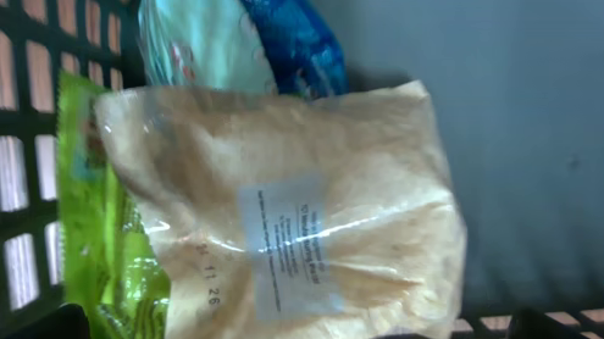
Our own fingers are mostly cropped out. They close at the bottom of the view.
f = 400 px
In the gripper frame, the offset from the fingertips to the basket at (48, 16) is 10.0 centimetres to the left, 6.5 centimetres up and 10.5 centimetres forward.
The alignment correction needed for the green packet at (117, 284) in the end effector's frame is 8.3 centimetres to the left and 5.2 centimetres down.
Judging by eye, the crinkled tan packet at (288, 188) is 16.4 centimetres from the camera.
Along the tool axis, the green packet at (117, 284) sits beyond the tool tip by 7.8 centimetres.
